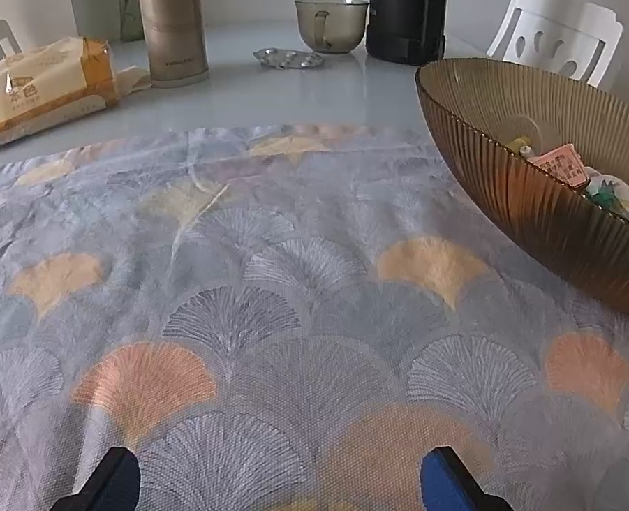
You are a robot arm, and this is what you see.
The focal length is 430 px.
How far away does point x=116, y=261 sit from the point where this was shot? 20.4 cm
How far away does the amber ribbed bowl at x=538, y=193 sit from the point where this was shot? 14.4 cm
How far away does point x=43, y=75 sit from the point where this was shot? 35.4 cm
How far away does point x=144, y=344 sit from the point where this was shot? 16.2 cm
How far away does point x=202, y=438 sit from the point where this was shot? 13.1 cm
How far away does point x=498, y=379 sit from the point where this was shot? 15.3 cm
